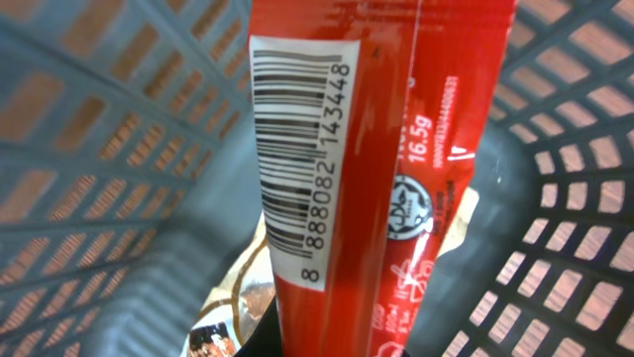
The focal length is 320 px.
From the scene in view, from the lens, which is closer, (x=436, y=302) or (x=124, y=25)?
(x=124, y=25)

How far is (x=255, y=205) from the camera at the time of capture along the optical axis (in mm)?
262

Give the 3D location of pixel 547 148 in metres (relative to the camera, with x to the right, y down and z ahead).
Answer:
(0.166, -0.022, 0.230)

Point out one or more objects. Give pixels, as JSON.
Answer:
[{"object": "white barcode label", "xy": [296, 149]}]

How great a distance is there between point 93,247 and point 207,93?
0.373ft

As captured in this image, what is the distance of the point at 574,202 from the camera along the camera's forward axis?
0.214m

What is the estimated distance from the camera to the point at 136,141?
16.7cm

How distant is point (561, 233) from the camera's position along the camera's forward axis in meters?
0.215

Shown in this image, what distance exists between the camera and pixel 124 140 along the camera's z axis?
0.523 ft

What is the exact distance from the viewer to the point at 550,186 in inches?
9.23

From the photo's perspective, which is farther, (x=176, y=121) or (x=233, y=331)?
(x=233, y=331)

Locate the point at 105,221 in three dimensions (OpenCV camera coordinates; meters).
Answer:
(-0.123, 0.025, 0.185)

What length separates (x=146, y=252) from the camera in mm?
246

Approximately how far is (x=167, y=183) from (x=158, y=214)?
0.096 ft

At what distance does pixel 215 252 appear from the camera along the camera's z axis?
0.858 feet

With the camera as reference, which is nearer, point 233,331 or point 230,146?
point 233,331

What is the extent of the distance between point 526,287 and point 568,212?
58mm

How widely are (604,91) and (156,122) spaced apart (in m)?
0.243
